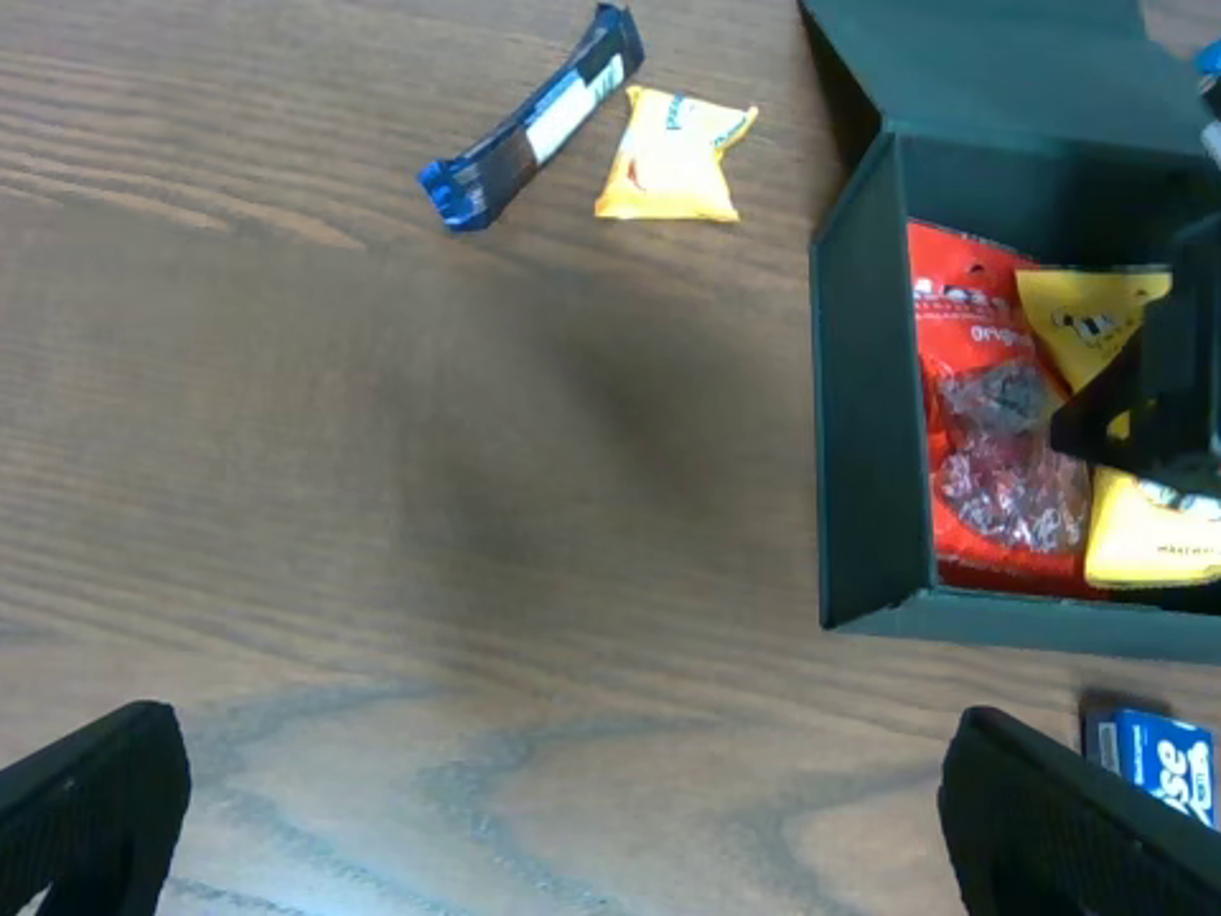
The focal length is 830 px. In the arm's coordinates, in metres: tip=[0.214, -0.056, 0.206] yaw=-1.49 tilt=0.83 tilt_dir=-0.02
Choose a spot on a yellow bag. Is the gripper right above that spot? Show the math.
Yellow bag: pixel (667, 187)
Going straight down, the gripper lands at: (491, 767)
Offset right in the picture ≈ 0.068 m
Offset up in the picture ≈ 0.240 m
Picture right, in the arm's axes = (cos(yaw), sin(yaw)) = (cos(-1.49), sin(-1.49)) = (0.081, -0.997)
Picture up, in the arm's axes = (-sin(yaw), cos(yaw)) = (0.997, 0.081)
Move = offset right × picture right + offset up × picture up = 0.068 × (0.081, -0.997) + 0.240 × (0.997, 0.081) = (0.245, -0.048) m
New position = tip + move = (0.214, -0.056) + (0.245, -0.048) = (0.459, -0.104) m
Distance to move = √(0.245² + (-0.048)²) = 0.250 m
Lined up (within 0.02 m)? 0.250 ≥ 0.02, so no
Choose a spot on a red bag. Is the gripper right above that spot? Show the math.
Red bag: pixel (1006, 484)
Going straight down, the gripper lands at: (491, 767)
Offset right in the picture ≈ 0.189 m
Offset up in the picture ≈ 0.101 m
Picture right, in the arm's axes = (cos(yaw), sin(yaw)) = (cos(-1.49), sin(-1.49)) = (0.081, -0.997)
Picture up, in the arm's axes = (-sin(yaw), cos(yaw)) = (0.997, 0.081)
Move = offset right × picture right + offset up × picture up = 0.189 × (0.081, -0.997) + 0.101 × (0.997, 0.081) = (0.116, -0.180) m
New position = tip + move = (0.214, -0.056) + (0.116, -0.180) = (0.330, -0.236) m
Distance to move = √(0.116² + (-0.180)²) = 0.214 m
Lined up (within 0.02 m)? 0.214 ≥ 0.02, so no
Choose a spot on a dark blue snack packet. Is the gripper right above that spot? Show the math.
Dark blue snack packet: pixel (469, 181)
Going straight down, the gripper lands at: (491, 767)
Offset right in the picture ≈ -0.019 m
Offset up in the picture ≈ 0.234 m
Picture right, in the arm's axes = (cos(yaw), sin(yaw)) = (cos(-1.49), sin(-1.49)) = (0.081, -0.997)
Picture up, in the arm's axes = (-sin(yaw), cos(yaw)) = (0.997, 0.081)
Move = offset right × picture right + offset up × picture up = -0.019 × (0.081, -0.997) + 0.234 × (0.997, 0.081) = (0.232, 0.038) m
New position = tip + move = (0.214, -0.056) + (0.232, 0.038) = (0.446, -0.018) m
Distance to move = √(0.232² + 0.038²) = 0.235 m
Lined up (within 0.02 m)? 0.235 ≥ 0.02, so no
